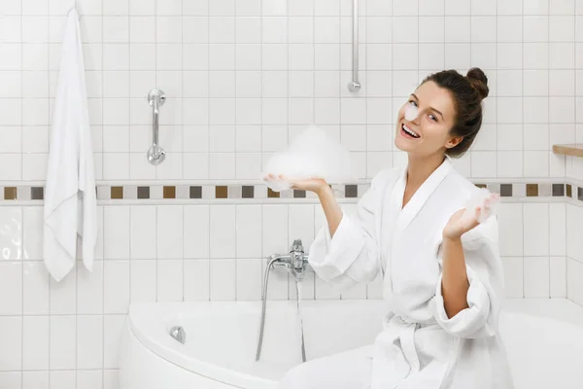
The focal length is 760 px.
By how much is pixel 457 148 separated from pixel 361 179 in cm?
83

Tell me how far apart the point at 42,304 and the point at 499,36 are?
6.77ft

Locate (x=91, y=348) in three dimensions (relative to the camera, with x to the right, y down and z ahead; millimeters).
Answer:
(-782, 603, 2963)

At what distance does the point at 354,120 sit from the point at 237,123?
45cm

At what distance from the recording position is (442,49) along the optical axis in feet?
9.64

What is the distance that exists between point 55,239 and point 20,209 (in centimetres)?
20

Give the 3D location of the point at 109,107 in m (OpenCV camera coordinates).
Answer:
(-0.70, -0.33, 2.90)

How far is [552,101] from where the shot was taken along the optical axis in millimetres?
2986

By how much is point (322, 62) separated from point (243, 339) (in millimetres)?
1104

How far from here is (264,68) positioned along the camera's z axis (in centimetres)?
291

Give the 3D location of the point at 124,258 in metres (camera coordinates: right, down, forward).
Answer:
(-0.65, 0.25, 2.94)

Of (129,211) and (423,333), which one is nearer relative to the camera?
(423,333)

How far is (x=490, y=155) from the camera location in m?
2.97

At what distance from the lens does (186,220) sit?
2.94 metres

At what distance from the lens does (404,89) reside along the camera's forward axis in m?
2.94

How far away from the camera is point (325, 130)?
2.92 metres

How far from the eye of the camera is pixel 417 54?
9.62ft

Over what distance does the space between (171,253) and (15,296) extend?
624mm

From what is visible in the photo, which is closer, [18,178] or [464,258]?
[464,258]

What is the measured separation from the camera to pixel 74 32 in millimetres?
2801
